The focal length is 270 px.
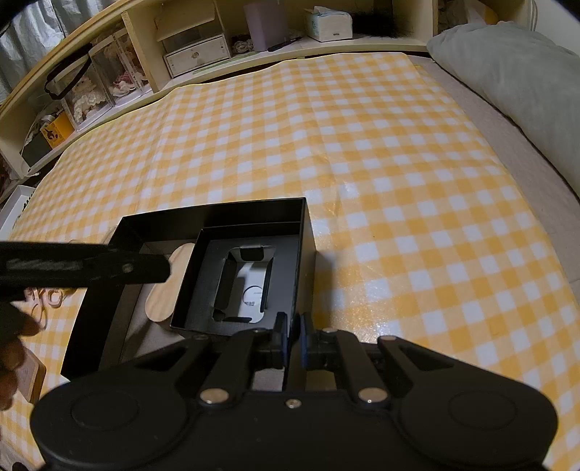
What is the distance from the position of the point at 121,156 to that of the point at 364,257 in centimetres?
47.9

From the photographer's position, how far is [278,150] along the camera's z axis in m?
0.34

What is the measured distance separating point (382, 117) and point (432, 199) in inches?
6.56

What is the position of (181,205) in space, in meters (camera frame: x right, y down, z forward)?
(-0.145, -0.059, 0.322)

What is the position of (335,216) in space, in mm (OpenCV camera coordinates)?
(40, -36, 266)

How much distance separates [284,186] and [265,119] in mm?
158

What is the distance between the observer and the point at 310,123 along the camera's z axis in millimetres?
353

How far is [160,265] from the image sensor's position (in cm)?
15.4

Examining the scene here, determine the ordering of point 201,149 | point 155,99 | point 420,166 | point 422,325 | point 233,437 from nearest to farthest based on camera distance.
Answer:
1. point 233,437
2. point 422,325
3. point 420,166
4. point 201,149
5. point 155,99

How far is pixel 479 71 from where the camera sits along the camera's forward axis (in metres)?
0.32

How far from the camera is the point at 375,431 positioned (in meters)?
0.04

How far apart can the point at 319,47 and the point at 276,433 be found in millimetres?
660

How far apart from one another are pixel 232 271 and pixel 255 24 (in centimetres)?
61.3

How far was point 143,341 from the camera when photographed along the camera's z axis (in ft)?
0.74

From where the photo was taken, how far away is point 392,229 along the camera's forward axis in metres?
0.25

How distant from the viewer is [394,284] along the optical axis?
21.6 cm

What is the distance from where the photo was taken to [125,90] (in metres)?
0.53

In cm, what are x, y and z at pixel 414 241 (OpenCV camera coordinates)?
(11.1, -1.0, 23.5)

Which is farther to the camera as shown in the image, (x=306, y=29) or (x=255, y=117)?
(x=306, y=29)

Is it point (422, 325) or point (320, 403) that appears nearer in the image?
point (320, 403)

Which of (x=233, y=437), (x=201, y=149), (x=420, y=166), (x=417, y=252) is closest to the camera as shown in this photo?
(x=233, y=437)

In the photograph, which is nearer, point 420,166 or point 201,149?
point 420,166

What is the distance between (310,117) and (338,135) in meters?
0.06
